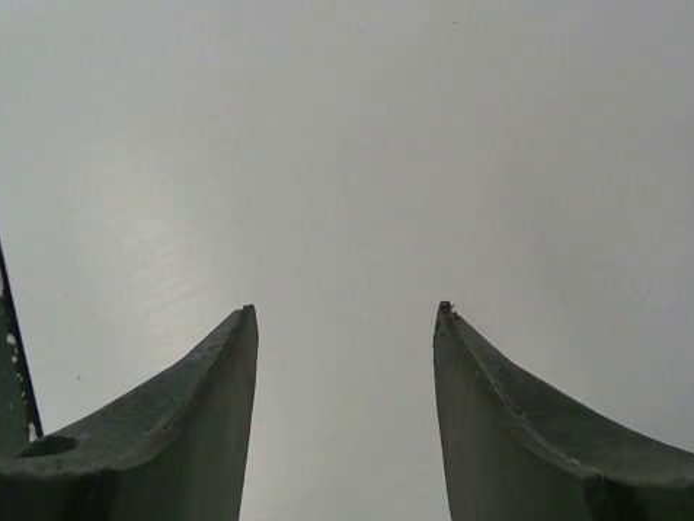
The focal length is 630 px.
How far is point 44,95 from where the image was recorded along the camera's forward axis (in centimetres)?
36.3

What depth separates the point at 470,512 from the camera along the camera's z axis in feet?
0.340

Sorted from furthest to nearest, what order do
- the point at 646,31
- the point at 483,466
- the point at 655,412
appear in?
the point at 646,31, the point at 655,412, the point at 483,466

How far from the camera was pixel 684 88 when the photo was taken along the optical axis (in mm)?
300

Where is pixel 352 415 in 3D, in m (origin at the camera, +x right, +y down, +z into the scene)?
(0.003, 0.074, 0.301)

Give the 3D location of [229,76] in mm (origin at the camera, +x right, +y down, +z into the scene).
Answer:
(-65, -101, 344)

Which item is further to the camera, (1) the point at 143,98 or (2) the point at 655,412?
(1) the point at 143,98

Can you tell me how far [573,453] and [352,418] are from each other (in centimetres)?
23.4

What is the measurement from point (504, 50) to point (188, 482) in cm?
29.1

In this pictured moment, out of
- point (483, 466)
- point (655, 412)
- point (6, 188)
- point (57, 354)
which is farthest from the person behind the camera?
point (6, 188)

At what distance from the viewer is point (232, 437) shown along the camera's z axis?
11.4 cm

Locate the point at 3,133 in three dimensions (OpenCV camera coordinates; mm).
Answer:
(-199, -74, 363)

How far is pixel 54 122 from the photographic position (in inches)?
14.10

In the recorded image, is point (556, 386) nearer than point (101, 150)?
Yes

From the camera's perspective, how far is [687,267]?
0.286 m

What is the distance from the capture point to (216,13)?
35.3 cm

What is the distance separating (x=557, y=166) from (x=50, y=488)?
0.294m

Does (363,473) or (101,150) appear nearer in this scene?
(363,473)

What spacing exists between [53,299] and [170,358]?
7.7 cm

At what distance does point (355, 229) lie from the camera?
31.7 centimetres

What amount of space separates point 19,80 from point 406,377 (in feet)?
0.926

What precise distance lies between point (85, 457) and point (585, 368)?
0.848 feet

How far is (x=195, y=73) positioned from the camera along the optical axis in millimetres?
348
